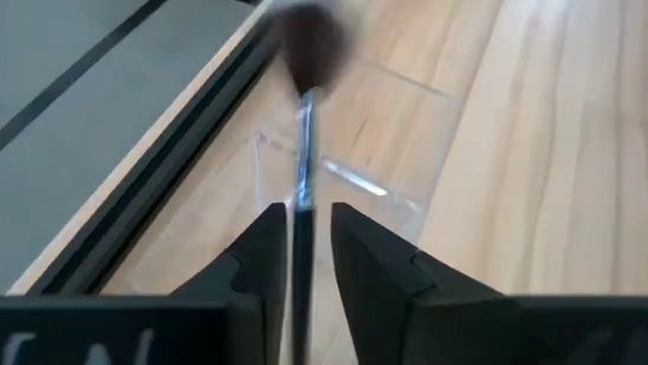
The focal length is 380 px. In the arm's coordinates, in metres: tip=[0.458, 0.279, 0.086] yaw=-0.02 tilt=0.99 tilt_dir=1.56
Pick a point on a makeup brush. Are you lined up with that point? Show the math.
Makeup brush: at (309, 27)
Where the gripper would land if it went straight down: (308, 256)
Offset right in the image ≈ 0.001 m
Offset up in the image ≈ 0.050 m
Image right, in the arm's axes = (cos(yaw), sin(yaw)) = (cos(-0.02), sin(-0.02)) = (1.000, -0.020)
Image up, in the arm's axes = (-sin(yaw), cos(yaw)) = (0.020, 1.000)
Move = offset right × image right + offset up × image up = 0.001 × (1.000, -0.020) + 0.050 × (0.020, 1.000) = (0.002, 0.050) m
New position = tip + move = (0.458, 0.279) + (0.002, 0.050) = (0.460, 0.329) m
Distance to move = √(0.002² + 0.050²) = 0.050 m
Lined up (within 0.02 m)? 0.050 ≥ 0.02, so no
